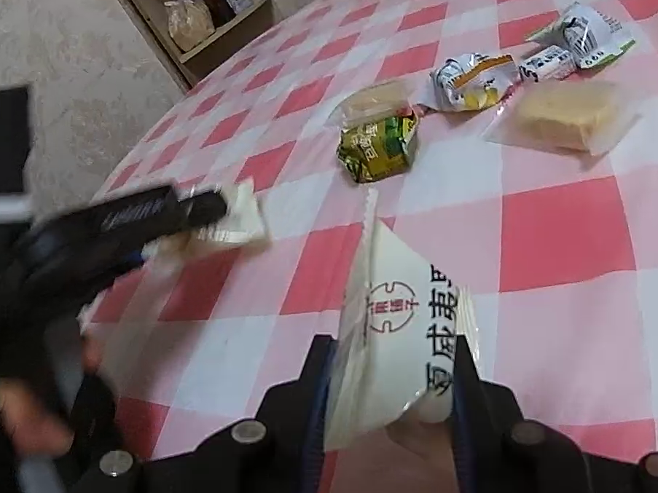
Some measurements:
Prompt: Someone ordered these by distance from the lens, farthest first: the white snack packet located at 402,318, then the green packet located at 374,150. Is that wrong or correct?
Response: wrong

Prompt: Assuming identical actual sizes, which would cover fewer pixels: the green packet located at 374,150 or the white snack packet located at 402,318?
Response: the green packet

